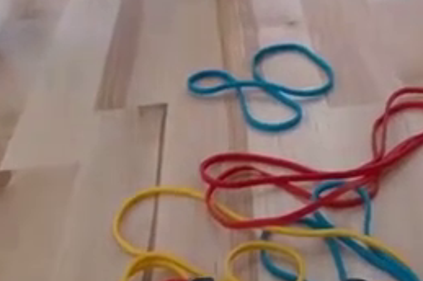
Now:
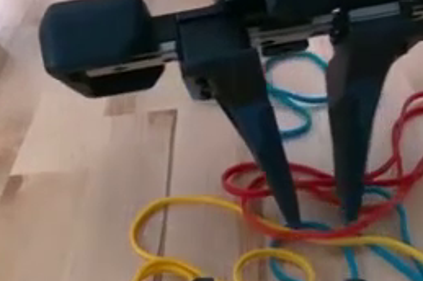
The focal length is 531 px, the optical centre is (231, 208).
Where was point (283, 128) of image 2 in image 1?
[272, 121]
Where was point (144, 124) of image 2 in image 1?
[134, 119]
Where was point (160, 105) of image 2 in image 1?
[150, 99]
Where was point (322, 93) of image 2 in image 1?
[313, 87]
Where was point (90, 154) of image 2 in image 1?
[80, 149]
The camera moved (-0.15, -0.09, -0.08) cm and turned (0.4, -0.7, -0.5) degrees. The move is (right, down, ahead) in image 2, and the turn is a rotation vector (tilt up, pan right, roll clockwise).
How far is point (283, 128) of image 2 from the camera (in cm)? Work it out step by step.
Same point in image 1: (272, 121)
Lens distortion: small
Without the rotation = (272, 121) rotated by (-0.4, 0.7, 0.5) degrees = (279, 125)
Disparity in x = 279 - 283 = -4 px, too small to triangulate
Estimated depth ≈ 27.7 cm
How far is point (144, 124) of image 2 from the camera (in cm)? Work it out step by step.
Same point in image 1: (134, 119)
Lens distortion: small
Without the rotation = (134, 119) rotated by (-0.4, 0.7, 0.5) degrees = (142, 122)
Disparity in x = 142 - 144 = -2 px, too small to triangulate
Estimated depth ≈ 29.3 cm
